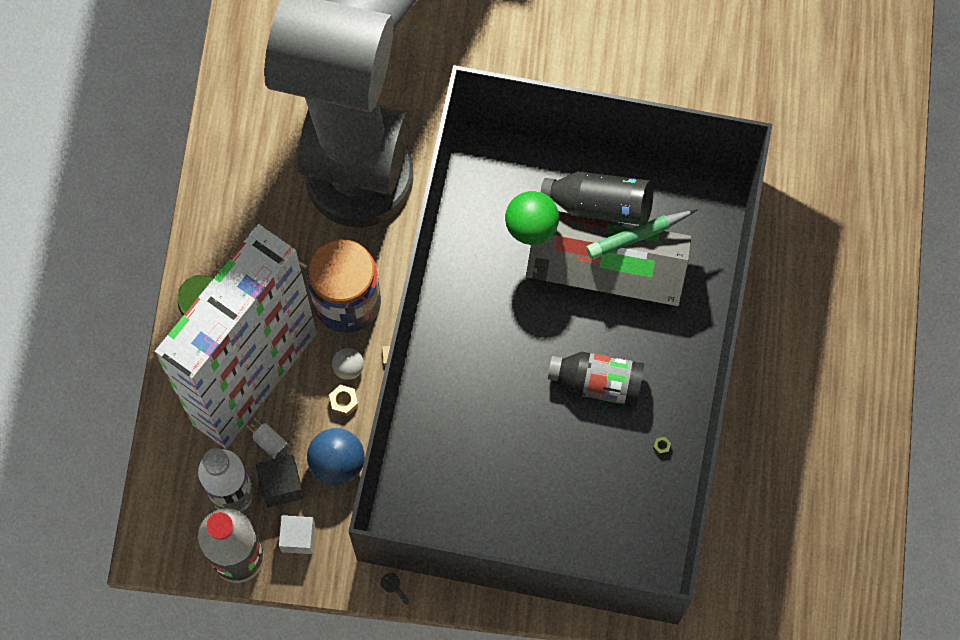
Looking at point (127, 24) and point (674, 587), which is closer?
point (674, 587)

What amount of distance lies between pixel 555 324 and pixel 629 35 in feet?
1.382

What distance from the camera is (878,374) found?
2.524 metres

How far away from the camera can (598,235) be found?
2.494 metres

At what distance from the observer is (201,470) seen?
92.63 inches

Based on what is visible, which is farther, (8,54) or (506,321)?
(8,54)

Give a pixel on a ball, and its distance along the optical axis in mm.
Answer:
(347,363), 2488 mm

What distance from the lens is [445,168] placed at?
2.575m

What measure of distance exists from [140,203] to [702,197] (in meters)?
1.195

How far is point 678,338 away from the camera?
8.320 ft

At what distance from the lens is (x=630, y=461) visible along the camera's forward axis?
2486 millimetres

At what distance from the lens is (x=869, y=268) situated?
2569 millimetres

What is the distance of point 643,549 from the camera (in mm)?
2451

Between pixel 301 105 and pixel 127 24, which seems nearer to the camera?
pixel 301 105

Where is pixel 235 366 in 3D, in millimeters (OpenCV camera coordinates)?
(-284, 54, 2314)

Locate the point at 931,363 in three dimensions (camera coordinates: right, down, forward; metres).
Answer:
(0.753, 0.073, 3.323)

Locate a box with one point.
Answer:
(614, 270)

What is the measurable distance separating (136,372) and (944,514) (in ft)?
4.428

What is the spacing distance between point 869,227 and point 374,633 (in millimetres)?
1094
